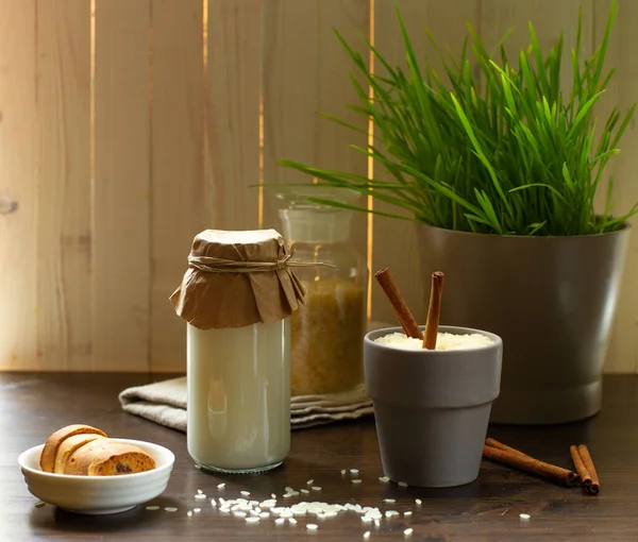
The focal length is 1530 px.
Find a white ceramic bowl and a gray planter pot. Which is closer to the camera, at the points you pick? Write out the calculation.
White ceramic bowl: pixel (98, 485), depth ≈ 101.0 cm
Gray planter pot: pixel (534, 312), depth ≈ 121.1 cm
Comparison: 101.0 < 121.1
Answer: white ceramic bowl
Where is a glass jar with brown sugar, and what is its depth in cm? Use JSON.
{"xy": [325, 295], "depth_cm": 126.8}
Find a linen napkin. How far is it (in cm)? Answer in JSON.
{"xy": [302, 407], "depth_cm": 124.7}
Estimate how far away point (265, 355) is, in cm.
111.8
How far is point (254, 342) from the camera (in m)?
1.113
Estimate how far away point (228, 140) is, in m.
1.397
